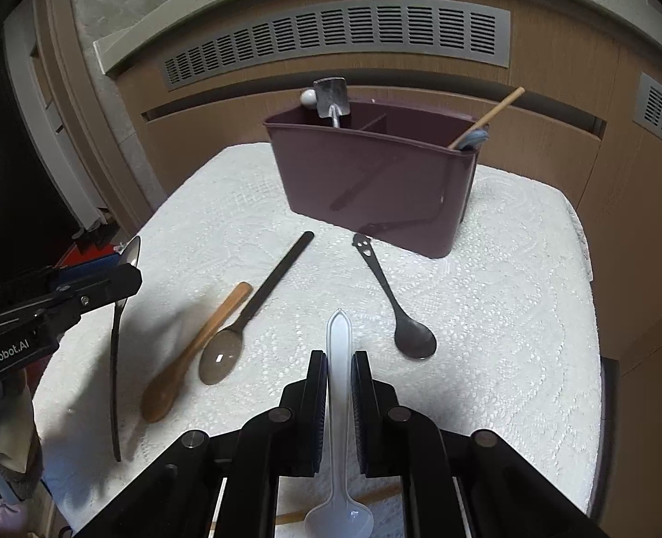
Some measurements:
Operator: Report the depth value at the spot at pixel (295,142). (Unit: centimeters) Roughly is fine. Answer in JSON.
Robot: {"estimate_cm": 23}
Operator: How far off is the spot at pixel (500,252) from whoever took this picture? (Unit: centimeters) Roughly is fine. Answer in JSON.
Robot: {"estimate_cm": 23}
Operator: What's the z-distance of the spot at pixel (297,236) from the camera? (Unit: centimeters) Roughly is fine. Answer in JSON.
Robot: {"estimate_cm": 28}
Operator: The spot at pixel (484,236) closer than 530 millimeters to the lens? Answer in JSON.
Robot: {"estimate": true}
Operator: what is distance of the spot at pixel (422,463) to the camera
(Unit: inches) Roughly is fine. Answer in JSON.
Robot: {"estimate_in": 2}
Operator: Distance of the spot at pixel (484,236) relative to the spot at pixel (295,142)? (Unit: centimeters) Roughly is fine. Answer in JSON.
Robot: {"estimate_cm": 20}
